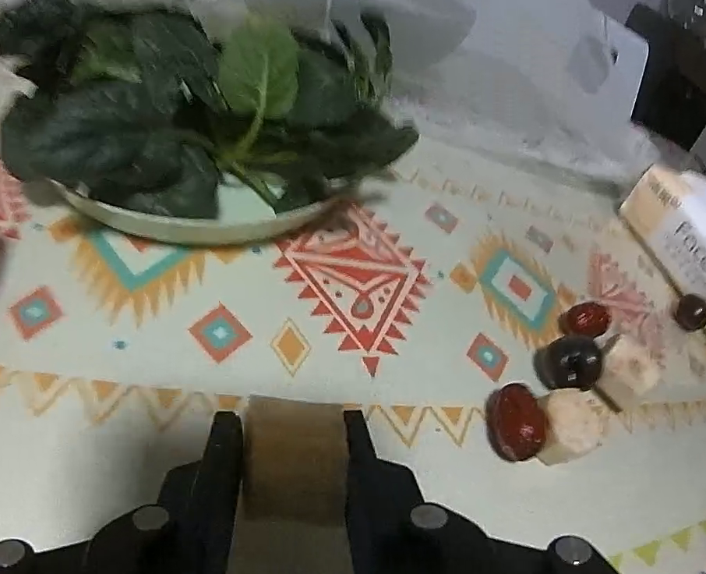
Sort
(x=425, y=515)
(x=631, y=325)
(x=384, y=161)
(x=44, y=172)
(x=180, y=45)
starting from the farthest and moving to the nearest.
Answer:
(x=631, y=325)
(x=384, y=161)
(x=180, y=45)
(x=44, y=172)
(x=425, y=515)

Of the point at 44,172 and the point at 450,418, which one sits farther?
the point at 450,418

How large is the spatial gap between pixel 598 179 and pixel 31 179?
39.2 cm

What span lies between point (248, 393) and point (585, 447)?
13.3cm

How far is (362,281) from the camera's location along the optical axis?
0.212 metres

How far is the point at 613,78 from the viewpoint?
0.332 metres

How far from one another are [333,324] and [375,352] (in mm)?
20

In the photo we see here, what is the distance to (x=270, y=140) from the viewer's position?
195mm

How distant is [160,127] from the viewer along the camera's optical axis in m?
0.164

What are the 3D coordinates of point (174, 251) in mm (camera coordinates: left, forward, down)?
(74, 189, -15)

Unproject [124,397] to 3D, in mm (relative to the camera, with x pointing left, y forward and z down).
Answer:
(75, 142, 37)

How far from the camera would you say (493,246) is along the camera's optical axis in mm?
263

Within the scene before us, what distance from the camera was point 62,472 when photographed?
11.8 cm

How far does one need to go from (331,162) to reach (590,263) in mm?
196

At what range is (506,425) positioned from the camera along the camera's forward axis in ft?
0.549

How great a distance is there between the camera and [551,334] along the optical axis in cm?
23.0

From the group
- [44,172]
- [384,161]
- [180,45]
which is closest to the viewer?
[44,172]

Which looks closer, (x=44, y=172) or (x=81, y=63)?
(x=44, y=172)

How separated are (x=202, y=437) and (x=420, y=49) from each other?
0.276 metres

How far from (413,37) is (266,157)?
0.533 feet

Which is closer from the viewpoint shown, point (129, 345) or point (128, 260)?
point (129, 345)

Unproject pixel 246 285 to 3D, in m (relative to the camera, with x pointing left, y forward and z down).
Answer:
(0.043, 0.189, -0.001)

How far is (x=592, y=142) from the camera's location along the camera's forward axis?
34.7cm
